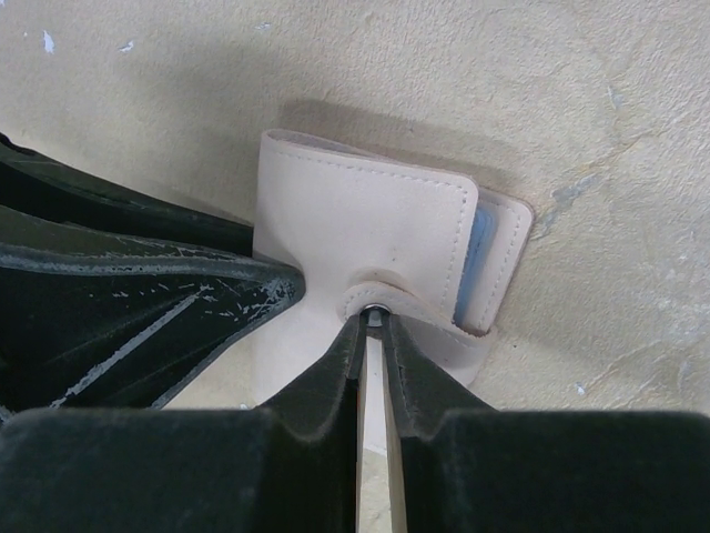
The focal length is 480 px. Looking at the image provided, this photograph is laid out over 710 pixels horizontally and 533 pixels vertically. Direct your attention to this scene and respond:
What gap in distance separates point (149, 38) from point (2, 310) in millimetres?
102

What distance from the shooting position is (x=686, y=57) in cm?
10.8

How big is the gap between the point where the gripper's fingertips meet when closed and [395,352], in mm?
41

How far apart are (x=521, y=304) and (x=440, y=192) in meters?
0.05

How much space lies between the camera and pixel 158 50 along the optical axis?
0.538 ft

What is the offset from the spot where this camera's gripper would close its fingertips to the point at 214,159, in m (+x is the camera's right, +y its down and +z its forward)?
(-0.055, -0.055, 0.023)

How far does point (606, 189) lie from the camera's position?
0.13 m

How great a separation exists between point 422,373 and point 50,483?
0.237 ft

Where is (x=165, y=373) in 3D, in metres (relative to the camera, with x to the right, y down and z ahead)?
(-0.055, 0.031, 0.142)

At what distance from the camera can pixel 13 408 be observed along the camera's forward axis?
11.1 centimetres

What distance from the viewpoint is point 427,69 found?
0.434 ft

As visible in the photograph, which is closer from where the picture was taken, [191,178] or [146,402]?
[146,402]

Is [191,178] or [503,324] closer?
[503,324]

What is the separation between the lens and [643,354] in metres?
0.14

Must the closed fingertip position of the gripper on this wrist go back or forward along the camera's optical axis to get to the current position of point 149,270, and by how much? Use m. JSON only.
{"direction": "back", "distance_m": 0.031}

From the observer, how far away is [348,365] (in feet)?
0.33

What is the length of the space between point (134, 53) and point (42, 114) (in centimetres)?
5.8

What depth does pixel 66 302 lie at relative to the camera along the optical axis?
0.377ft

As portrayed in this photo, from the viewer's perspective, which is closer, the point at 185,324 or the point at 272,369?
the point at 185,324

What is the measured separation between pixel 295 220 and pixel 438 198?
4.5 centimetres

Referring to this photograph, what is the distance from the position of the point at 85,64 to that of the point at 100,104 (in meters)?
0.01

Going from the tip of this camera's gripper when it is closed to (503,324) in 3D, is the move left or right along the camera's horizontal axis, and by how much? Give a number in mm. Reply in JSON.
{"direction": "right", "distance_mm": 42}

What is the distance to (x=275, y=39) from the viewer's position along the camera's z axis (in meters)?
0.15

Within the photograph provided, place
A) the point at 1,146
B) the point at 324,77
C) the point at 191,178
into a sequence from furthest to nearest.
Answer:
the point at 191,178, the point at 324,77, the point at 1,146

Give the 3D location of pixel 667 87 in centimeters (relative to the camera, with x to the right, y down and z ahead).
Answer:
(7.5, -4.3, 11.2)

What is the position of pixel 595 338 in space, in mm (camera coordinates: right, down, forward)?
(74, 22, 143)

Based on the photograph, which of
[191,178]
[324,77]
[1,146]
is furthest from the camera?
[191,178]
